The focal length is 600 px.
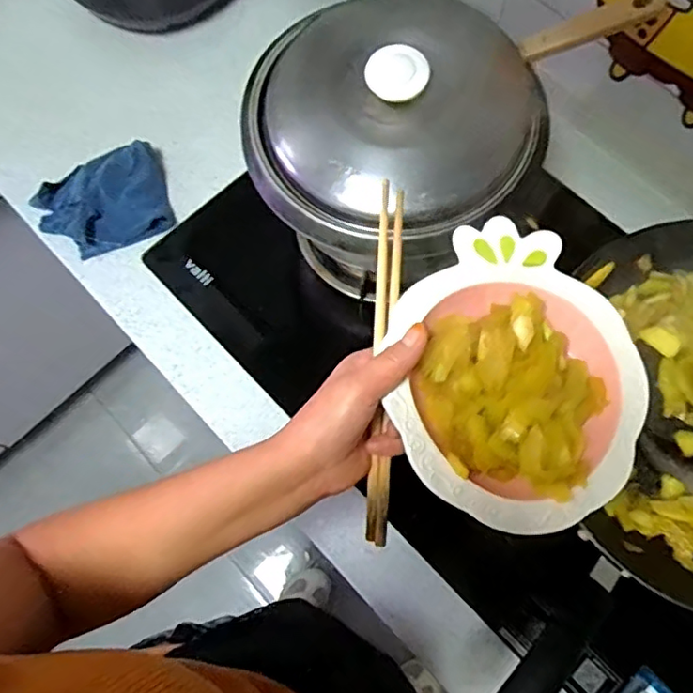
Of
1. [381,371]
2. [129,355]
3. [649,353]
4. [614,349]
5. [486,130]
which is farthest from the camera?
[129,355]

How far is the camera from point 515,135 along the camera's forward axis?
1.732 ft

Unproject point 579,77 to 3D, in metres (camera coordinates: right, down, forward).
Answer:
(0.276, -0.318, 0.705)

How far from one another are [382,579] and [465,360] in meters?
0.325

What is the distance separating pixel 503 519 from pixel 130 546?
0.228 meters

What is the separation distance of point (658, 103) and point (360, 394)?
1.818 ft

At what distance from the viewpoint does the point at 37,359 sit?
46.76 inches

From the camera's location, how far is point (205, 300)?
2.350ft

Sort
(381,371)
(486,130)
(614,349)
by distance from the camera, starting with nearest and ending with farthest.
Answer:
(381,371) < (614,349) < (486,130)

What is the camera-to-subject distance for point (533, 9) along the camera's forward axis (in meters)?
0.717

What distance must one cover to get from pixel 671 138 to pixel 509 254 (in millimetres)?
402

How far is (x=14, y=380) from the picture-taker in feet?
3.888

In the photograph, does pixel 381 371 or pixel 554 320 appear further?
pixel 554 320

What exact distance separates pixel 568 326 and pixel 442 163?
18.3 cm

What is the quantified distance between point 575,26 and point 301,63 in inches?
9.72

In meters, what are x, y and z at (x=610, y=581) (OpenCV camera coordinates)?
(0.201, 0.179, 0.455)

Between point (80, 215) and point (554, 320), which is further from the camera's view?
point (80, 215)

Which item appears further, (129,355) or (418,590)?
(129,355)

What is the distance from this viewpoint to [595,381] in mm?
417

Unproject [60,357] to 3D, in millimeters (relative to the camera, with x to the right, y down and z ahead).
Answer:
(-588, 22, 1229)

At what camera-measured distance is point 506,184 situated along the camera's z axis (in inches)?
20.36

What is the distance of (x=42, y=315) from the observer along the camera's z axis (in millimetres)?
1117

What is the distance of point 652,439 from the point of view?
0.569m
